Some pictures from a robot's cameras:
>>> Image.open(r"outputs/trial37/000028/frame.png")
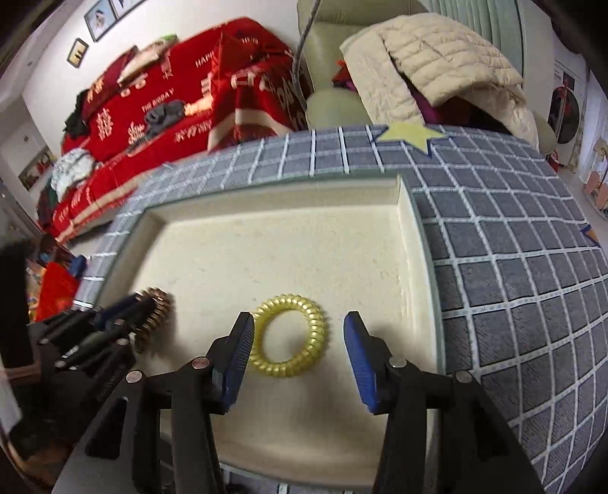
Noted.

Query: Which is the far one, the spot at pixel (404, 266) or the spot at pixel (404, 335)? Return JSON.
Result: {"answer": "spot at pixel (404, 266)"}
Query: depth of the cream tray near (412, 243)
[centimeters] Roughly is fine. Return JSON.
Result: {"answer_cm": 15}
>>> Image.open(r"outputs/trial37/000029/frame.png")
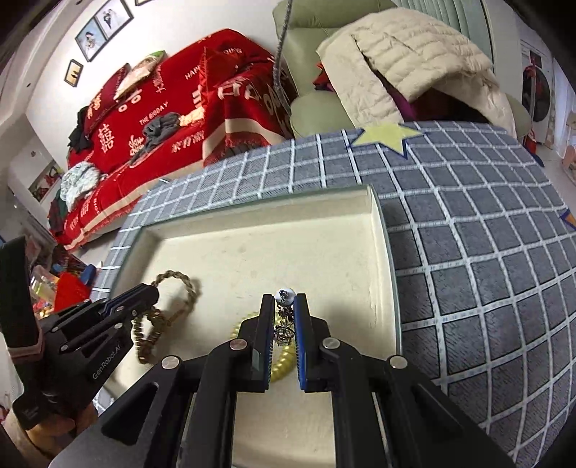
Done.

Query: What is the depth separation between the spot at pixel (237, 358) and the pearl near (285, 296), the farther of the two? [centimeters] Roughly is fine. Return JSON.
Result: {"answer_cm": 5}
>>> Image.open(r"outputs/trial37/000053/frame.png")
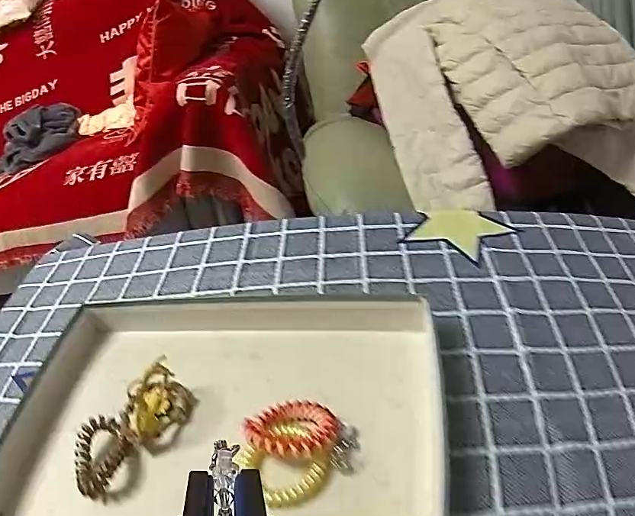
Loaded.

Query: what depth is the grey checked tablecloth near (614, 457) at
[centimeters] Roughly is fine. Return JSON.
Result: {"answer_cm": 25}
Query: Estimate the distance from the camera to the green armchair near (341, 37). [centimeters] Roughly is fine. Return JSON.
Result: {"answer_cm": 114}
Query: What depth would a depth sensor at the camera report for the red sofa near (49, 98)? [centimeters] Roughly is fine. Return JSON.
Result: {"answer_cm": 144}
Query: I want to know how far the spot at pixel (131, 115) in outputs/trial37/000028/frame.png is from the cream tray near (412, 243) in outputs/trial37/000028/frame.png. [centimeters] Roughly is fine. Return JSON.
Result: {"answer_cm": 195}
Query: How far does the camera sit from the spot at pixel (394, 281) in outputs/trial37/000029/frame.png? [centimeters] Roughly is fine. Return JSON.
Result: {"answer_cm": 12}
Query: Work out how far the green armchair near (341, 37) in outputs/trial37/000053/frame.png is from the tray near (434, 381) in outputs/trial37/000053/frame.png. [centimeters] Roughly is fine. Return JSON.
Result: {"answer_cm": 108}
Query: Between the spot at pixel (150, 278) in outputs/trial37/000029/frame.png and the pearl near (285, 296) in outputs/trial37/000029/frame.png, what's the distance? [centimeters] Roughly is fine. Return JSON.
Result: {"answer_cm": 21}
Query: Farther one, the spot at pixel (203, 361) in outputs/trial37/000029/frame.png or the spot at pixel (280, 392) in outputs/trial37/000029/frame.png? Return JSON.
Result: {"answer": "spot at pixel (280, 392) in outputs/trial37/000029/frame.png"}
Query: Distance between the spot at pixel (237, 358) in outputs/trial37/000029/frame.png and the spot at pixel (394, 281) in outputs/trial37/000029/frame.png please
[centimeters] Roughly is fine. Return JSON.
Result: {"answer_cm": 10}
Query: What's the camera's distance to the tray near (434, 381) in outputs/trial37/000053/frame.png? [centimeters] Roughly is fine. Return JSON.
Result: {"answer_cm": 28}
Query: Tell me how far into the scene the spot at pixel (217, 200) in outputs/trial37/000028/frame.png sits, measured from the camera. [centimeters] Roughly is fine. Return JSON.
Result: {"answer_cm": 22}
